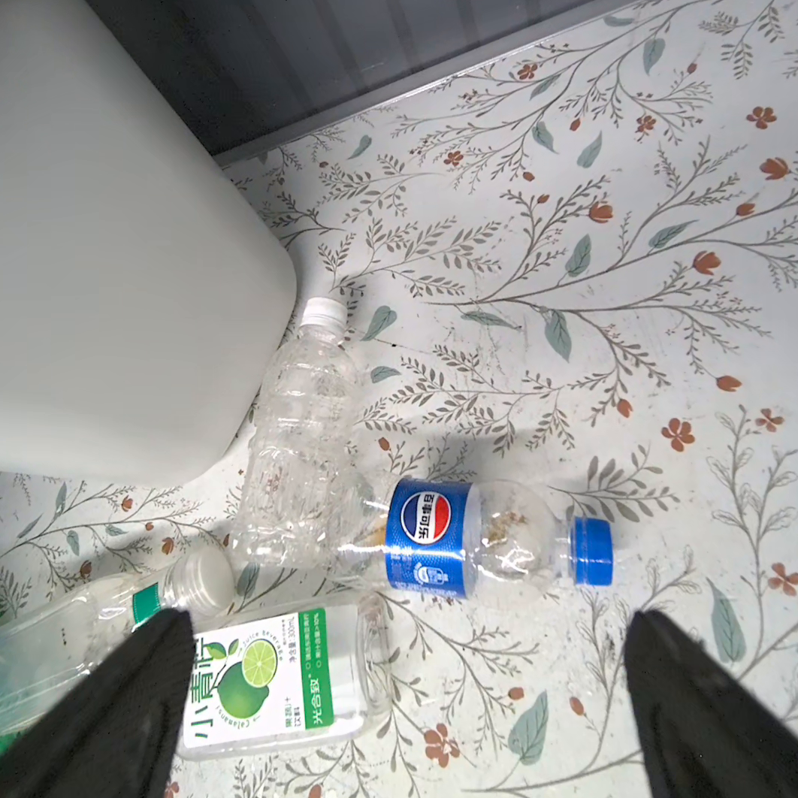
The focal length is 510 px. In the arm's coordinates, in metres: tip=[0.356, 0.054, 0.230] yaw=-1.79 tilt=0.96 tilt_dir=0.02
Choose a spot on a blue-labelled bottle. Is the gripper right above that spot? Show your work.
Blue-labelled bottle: at (458, 539)
Going straight down, the gripper lands at: (534, 616)
Gap right in the image ≈ -0.027 m
Gap up in the image ≈ 0.034 m
Image right, in the arm's axes = (cos(yaw), sin(yaw)) = (cos(-1.79), sin(-1.79)) = (-0.217, -0.976)
Image up, in the arm's axes = (-sin(yaw), cos(yaw)) = (0.976, -0.217)
Move = gap right · image right + gap up · image up = -0.027 · (-0.217, -0.976) + 0.034 · (0.976, -0.217) = (0.039, 0.019) m
New position = tip + move = (0.356, 0.054) + (0.039, 0.019) = (0.395, 0.073) m
Length of the move = √(0.039² + 0.019²) = 0.043 m
Lined up (within 0.02 m)? 0.043 ≥ 0.02, so no
